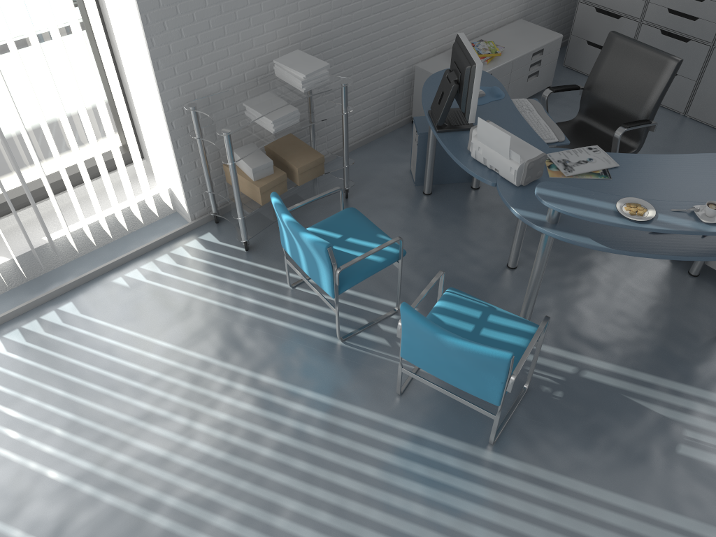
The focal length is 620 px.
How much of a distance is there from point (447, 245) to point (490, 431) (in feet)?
4.27

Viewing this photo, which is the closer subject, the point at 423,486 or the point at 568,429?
the point at 423,486

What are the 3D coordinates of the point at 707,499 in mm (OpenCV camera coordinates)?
(1497, 989, 2653)

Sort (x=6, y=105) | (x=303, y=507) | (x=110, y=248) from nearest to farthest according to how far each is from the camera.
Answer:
1. (x=303, y=507)
2. (x=6, y=105)
3. (x=110, y=248)

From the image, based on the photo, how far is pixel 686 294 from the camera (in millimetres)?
3515

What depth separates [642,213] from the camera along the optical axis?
8.53ft

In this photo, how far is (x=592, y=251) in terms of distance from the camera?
12.4 feet

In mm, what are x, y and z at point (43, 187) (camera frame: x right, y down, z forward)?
(-1879, -486, 3698)

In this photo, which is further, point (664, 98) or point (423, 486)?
point (664, 98)

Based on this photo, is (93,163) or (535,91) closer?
(93,163)

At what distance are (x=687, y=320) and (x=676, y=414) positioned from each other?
2.14 ft

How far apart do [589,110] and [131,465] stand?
3405 millimetres

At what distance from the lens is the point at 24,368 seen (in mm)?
3163

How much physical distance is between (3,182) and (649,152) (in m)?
4.31

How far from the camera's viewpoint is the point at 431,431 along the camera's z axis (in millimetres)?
2896

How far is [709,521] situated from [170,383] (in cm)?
250

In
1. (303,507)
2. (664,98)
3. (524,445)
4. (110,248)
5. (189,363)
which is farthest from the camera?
(664,98)

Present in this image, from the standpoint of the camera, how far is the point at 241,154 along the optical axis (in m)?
3.35

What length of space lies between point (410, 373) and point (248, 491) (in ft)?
2.88

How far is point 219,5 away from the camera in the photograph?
129 inches

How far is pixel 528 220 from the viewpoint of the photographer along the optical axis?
9.21ft

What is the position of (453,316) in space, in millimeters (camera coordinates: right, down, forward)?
(441, 222, 2868)

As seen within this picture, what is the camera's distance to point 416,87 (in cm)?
461
